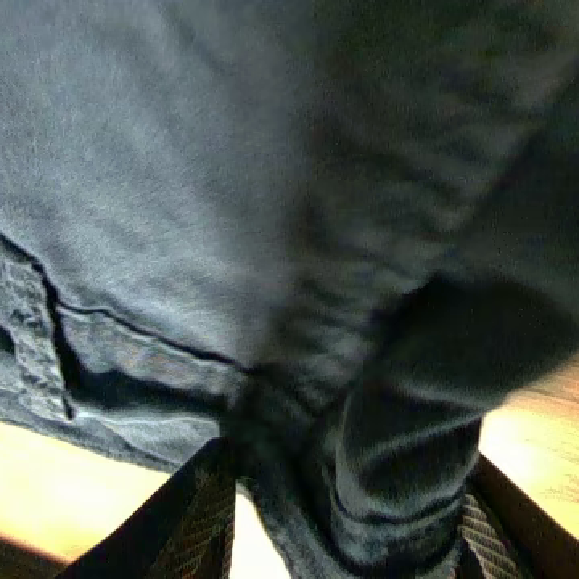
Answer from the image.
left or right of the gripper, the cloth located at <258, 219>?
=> left
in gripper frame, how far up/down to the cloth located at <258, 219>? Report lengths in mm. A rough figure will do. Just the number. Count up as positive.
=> 47
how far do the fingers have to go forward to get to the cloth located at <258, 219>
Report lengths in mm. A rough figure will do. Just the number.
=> 7
